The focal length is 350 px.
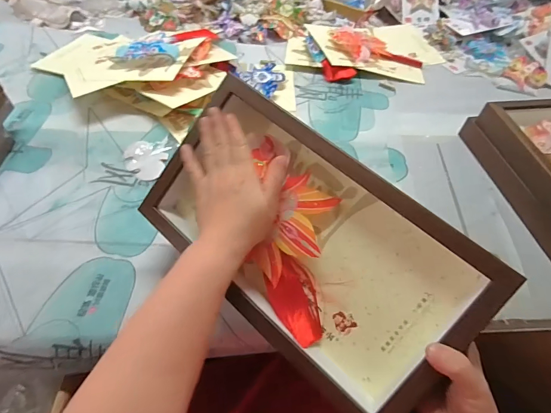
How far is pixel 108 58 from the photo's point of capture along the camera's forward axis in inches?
27.17

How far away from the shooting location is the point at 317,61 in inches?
30.65

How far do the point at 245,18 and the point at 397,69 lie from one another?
412 millimetres

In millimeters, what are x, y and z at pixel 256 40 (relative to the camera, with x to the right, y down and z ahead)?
(-48, -421, 856)

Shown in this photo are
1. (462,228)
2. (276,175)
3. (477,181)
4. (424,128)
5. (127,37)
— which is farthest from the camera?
(127,37)

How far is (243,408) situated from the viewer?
0.509 metres

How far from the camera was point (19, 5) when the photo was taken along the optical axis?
2.944ft

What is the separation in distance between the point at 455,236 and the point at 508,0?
1084mm

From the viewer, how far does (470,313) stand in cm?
30.2

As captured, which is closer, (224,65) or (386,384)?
(386,384)

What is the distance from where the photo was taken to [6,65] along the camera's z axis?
0.763 meters

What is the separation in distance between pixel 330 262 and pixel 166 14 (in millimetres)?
833

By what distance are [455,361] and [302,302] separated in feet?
0.492

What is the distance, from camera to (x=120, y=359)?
0.289 m

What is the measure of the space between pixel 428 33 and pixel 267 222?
33.06 inches

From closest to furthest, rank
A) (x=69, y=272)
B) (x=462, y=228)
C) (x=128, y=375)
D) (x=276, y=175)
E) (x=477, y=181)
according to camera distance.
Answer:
(x=128, y=375), (x=276, y=175), (x=69, y=272), (x=462, y=228), (x=477, y=181)

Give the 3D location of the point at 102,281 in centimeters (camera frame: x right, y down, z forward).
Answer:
(-23.1, 9.9, 47.4)

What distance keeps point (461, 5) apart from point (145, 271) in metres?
1.178

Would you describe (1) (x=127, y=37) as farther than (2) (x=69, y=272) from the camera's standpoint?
Yes

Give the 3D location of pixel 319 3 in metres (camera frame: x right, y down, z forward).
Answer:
(0.123, -0.575, 0.949)

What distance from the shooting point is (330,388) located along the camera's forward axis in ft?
1.108

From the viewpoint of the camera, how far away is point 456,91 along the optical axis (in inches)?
30.65

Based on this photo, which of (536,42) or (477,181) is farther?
(536,42)
